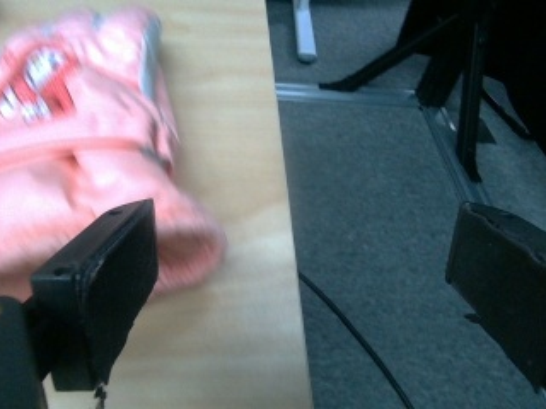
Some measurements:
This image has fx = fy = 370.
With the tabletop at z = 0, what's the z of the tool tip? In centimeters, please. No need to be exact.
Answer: 6 centimetres.
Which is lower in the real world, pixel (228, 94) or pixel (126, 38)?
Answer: Pixel (228, 94).
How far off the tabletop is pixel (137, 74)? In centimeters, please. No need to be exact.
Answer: 4 centimetres.
